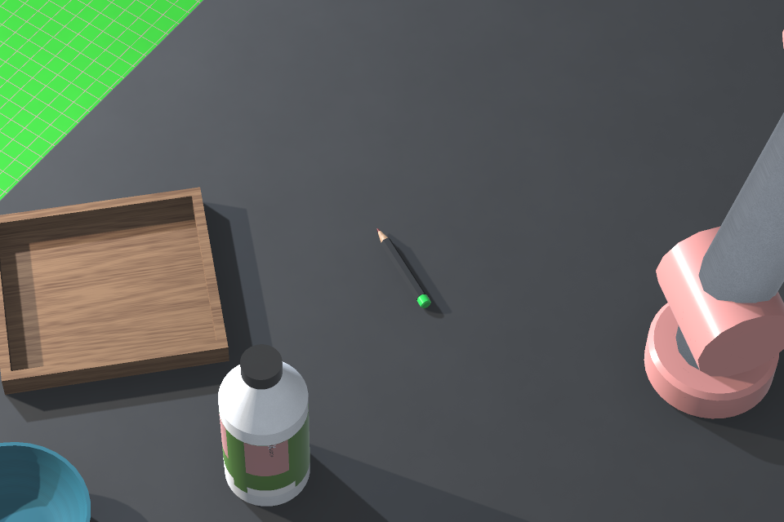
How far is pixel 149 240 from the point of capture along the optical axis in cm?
179.3

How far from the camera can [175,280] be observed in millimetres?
1771

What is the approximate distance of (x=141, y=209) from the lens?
1.80 metres

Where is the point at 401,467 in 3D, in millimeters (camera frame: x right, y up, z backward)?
(7, -159, -1678)

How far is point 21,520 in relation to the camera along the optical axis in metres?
1.64

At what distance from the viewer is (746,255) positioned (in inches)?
62.15

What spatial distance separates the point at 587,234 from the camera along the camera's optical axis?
1808 millimetres

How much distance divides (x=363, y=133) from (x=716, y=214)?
1.008 ft

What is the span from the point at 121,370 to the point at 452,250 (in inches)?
11.47

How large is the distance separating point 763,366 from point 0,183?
4.843 ft

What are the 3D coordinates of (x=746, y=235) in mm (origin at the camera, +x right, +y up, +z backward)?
(255, 18, -1569)

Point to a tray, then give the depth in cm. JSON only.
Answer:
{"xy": [107, 291], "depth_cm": 176.3}

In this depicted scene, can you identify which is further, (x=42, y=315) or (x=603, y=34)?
(x=603, y=34)

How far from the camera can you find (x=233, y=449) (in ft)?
5.26

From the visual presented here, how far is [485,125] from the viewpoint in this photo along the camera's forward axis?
6.142 feet

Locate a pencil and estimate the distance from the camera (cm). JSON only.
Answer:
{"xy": [404, 271], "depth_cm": 177.3}

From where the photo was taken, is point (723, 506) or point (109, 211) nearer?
point (723, 506)

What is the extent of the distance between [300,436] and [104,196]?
33.7 cm

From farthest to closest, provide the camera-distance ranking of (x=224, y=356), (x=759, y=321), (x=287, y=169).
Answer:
(x=287, y=169) > (x=224, y=356) > (x=759, y=321)
